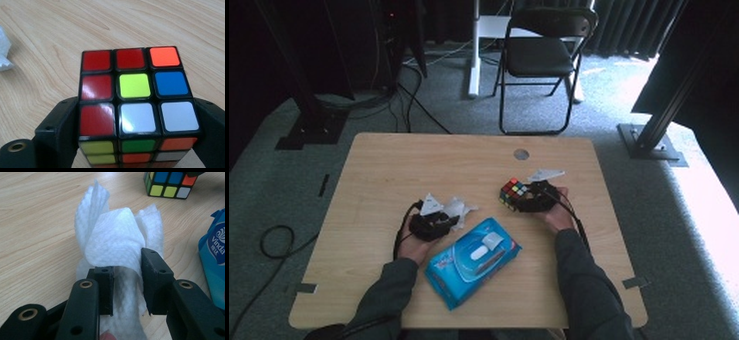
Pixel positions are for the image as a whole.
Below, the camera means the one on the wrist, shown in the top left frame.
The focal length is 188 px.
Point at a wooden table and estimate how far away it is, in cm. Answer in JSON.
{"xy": [40, 38], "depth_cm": 20.4}
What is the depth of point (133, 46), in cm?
19.1
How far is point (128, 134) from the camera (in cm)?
7.1
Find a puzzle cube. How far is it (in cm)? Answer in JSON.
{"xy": [135, 91], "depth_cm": 8.1}
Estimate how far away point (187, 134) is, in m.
0.071
